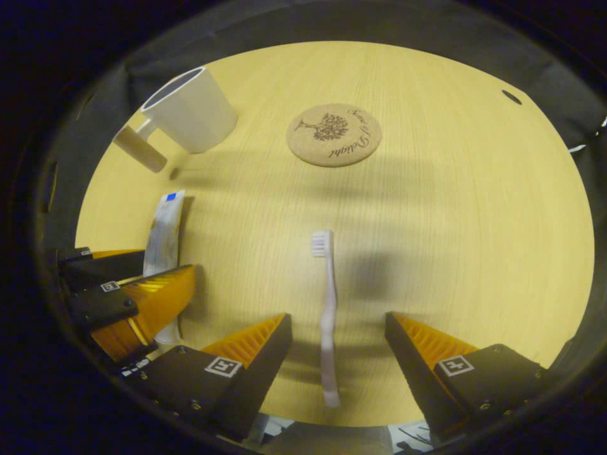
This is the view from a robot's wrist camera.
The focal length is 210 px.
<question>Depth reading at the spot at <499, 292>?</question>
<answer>Approx. 11.7 centimetres.</answer>
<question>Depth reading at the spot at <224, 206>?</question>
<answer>Approx. 21.6 centimetres.</answer>
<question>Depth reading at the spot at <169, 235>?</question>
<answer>Approx. 20.2 centimetres.</answer>
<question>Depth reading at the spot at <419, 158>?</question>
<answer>Approx. 17.6 centimetres.</answer>
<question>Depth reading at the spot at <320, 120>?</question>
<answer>Approx. 22.0 centimetres.</answer>
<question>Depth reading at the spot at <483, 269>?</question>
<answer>Approx. 13.0 centimetres.</answer>
